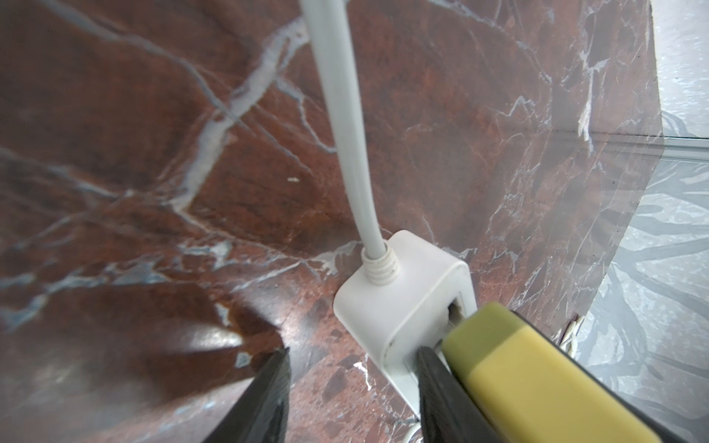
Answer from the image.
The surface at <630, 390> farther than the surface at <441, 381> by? 16.9 inches.
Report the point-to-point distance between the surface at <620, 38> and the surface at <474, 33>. 7.3 inches.
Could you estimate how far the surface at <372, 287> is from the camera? 3.8 inches.
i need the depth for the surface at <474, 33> 4.1 inches.
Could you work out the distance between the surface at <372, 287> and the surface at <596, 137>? 10.5 inches.
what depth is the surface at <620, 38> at 7.5 inches.
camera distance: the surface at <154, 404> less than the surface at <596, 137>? Yes.
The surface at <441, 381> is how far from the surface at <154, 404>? 3.4 inches.
